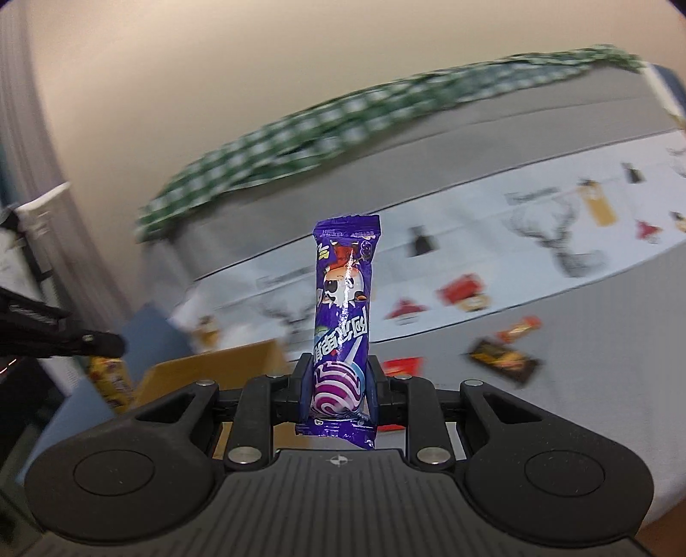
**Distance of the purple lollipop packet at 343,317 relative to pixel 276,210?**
~634 mm

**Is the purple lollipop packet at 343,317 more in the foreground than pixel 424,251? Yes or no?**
yes

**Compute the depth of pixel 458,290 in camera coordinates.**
~607 mm

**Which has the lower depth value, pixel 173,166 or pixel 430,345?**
pixel 430,345

